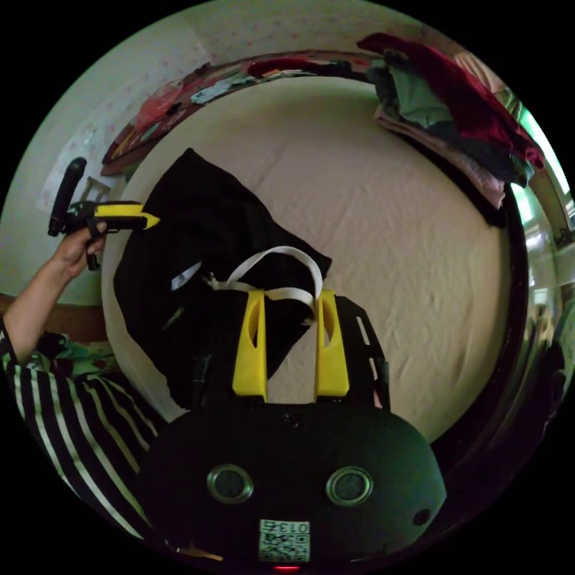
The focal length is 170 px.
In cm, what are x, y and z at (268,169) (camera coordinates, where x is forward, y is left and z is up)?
(23.4, 3.6, 20.6)

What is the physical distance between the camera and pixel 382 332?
0.18 m

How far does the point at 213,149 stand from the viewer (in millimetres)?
265

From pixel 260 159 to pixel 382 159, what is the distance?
21.2cm

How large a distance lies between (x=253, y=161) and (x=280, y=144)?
61 millimetres

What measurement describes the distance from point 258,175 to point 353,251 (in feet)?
0.65

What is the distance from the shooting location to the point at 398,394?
0.17m

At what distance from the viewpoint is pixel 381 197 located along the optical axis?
199 millimetres

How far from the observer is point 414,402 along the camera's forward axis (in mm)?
165

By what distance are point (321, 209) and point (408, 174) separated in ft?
0.57

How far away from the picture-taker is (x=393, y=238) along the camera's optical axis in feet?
0.63

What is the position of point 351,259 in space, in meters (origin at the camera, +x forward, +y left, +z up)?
(0.200, -0.078, 0.042)

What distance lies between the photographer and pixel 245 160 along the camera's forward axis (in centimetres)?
24.5

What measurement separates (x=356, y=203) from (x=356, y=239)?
55mm

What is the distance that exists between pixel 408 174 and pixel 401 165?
0.075 ft

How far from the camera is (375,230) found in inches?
7.77

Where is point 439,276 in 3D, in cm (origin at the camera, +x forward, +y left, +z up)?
(17.6, -20.8, 2.3)

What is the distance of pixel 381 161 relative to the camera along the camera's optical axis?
203 millimetres
